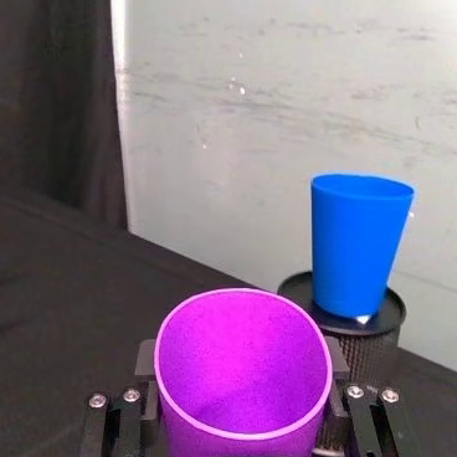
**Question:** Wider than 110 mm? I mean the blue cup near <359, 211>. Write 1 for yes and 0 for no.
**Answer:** 0

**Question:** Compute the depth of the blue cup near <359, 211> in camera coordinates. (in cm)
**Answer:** 28.4 cm.

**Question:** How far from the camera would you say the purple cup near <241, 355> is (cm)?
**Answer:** 16.9 cm.

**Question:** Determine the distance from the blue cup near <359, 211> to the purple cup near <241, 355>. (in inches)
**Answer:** 5.8 in.

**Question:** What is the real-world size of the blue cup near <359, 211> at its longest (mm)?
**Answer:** 95 mm.

